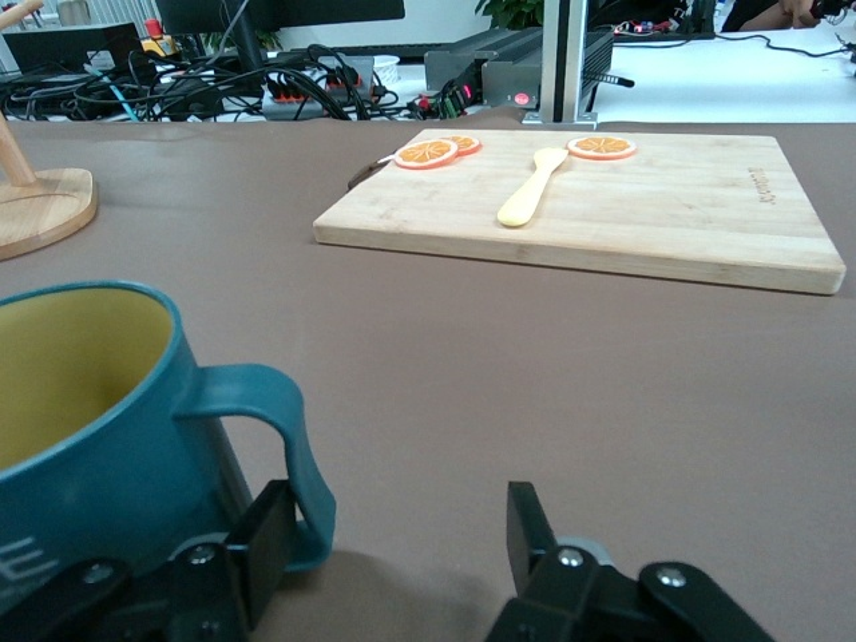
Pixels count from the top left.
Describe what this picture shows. A black robot gripper is next to a blue mug with a yellow interior on a brownish-grey table, with a wooden board holding orange slices and a small spoon-like utensil further back, and cables and electronics in the background.
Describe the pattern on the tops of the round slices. They have orange segments radiating from the centre, separated by pale lines, like cut citrus fruit.
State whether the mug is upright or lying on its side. Upright
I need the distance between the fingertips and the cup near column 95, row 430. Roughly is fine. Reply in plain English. Looks like 9 cm.
